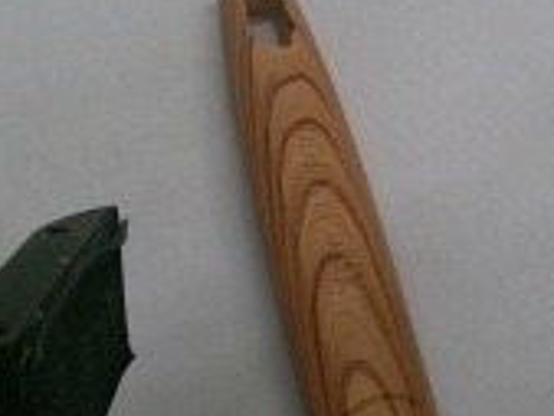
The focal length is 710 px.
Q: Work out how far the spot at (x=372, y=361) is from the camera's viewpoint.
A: The depth is 0.119 metres.
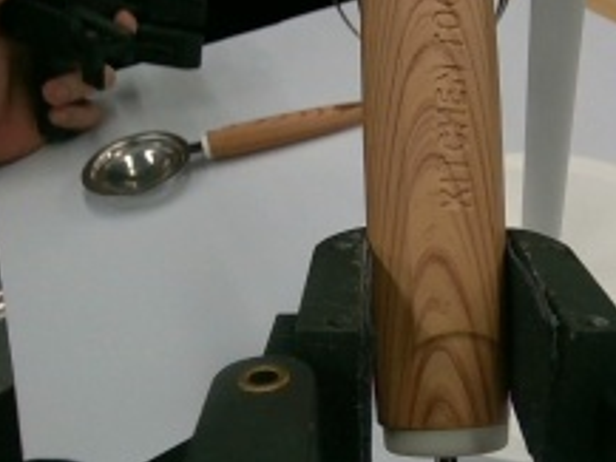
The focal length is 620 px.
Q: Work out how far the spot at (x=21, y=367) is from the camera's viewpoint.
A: The depth is 0.344 metres.
